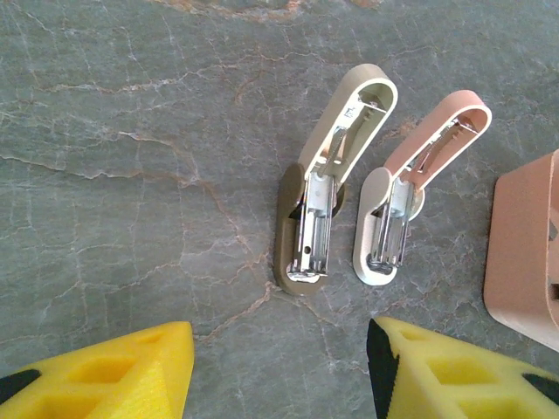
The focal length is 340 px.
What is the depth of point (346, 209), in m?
0.205
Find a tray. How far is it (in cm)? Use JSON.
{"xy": [523, 253], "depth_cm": 21.8}
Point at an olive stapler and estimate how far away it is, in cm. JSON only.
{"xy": [319, 202], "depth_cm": 17.5}
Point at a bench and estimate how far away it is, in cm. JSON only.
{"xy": [131, 132], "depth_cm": 16.3}
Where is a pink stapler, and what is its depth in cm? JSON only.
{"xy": [410, 188], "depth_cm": 19.9}
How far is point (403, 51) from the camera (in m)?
0.258
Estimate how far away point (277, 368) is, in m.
0.168
